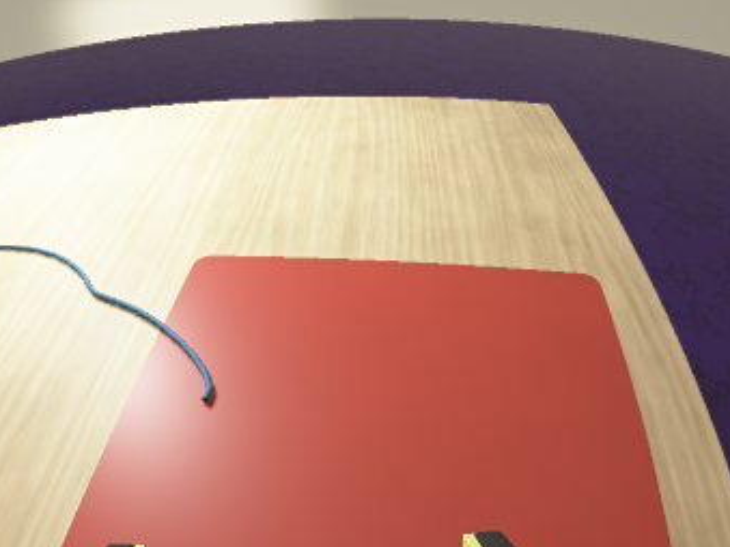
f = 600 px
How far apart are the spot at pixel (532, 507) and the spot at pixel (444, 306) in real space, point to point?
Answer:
15.3 centimetres
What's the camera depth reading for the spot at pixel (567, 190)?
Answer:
52.0 centimetres
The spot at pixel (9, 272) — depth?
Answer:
43.0 centimetres
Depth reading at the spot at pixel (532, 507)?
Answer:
26.3 centimetres
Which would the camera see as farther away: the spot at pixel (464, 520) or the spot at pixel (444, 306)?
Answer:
The spot at pixel (444, 306)
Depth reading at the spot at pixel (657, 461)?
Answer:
28.3 centimetres
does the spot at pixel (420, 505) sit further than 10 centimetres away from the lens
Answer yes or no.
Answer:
Yes
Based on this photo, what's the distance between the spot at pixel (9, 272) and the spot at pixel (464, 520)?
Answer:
39.6 centimetres
